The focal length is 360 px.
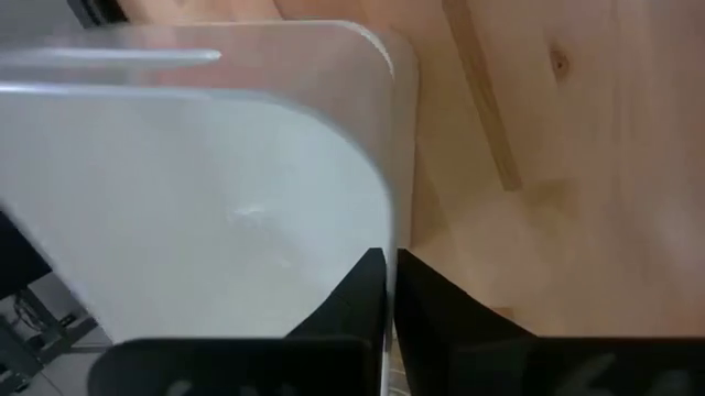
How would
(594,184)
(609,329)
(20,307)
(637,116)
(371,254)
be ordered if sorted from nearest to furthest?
(371,254), (637,116), (594,184), (609,329), (20,307)

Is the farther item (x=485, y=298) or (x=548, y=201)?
(x=485, y=298)

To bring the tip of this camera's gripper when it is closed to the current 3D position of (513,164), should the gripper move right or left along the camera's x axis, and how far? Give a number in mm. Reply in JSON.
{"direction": "right", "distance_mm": 90}

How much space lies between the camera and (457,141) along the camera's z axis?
0.232 metres

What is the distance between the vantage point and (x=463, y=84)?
0.216 m

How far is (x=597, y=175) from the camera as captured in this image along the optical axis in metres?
0.210

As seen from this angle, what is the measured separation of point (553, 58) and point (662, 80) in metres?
0.053

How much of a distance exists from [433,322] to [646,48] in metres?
0.200

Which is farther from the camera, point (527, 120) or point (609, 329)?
point (609, 329)

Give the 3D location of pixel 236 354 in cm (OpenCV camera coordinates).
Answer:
(-1.2, 1.5, 3.5)

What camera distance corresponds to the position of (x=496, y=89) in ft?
0.691

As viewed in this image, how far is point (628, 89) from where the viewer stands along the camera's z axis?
187mm

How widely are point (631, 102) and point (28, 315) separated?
3.318 meters

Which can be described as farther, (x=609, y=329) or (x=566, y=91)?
(x=609, y=329)

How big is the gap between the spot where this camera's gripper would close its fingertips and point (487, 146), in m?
0.149

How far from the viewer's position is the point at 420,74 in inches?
8.76

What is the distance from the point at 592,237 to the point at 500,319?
0.677 feet

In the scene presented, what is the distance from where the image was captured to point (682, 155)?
7.50 inches

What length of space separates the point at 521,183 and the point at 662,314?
12.9 centimetres

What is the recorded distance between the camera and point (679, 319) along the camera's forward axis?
0.230m

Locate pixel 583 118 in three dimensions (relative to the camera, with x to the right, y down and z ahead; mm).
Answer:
(129, -47, 200)

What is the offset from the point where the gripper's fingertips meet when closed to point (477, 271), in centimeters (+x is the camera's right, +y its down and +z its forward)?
(8.2, 3.4, 16.0)

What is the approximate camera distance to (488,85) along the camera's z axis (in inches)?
8.30

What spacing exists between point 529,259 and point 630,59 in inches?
5.28

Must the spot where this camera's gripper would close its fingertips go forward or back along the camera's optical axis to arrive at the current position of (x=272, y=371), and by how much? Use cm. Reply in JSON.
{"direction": "back", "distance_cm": 7.4}

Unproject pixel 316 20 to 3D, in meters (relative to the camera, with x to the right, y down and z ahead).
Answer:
(-0.025, -0.116, 0.228)

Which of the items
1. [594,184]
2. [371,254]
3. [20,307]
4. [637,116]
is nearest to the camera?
[371,254]
